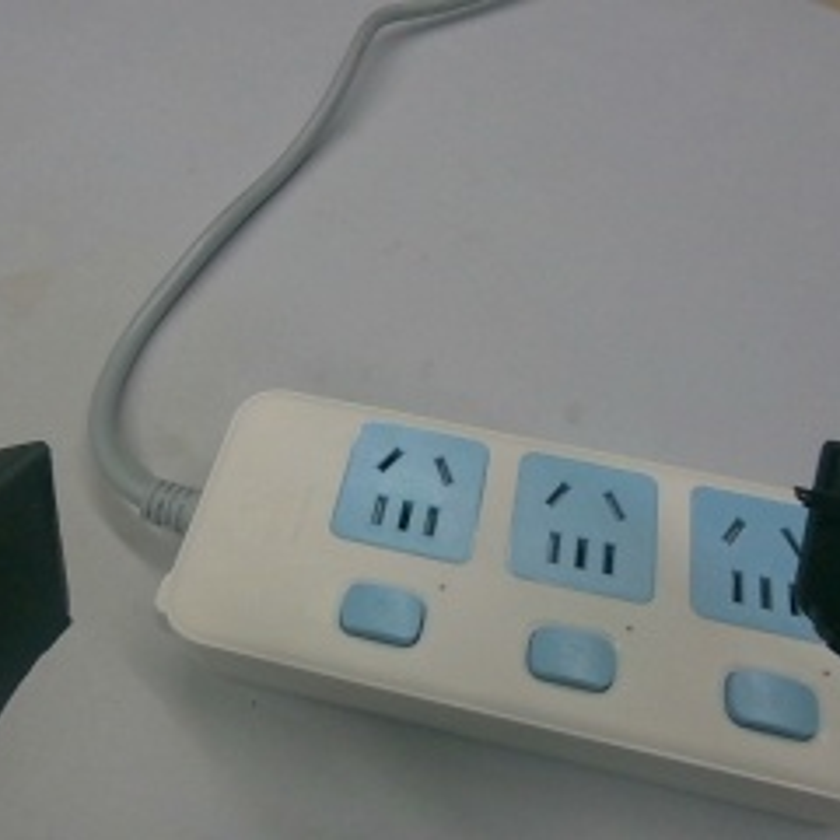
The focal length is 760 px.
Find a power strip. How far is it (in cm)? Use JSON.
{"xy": [502, 586], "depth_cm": 17.5}
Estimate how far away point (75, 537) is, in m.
0.214
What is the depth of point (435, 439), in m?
0.196
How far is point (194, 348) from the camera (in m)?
0.249
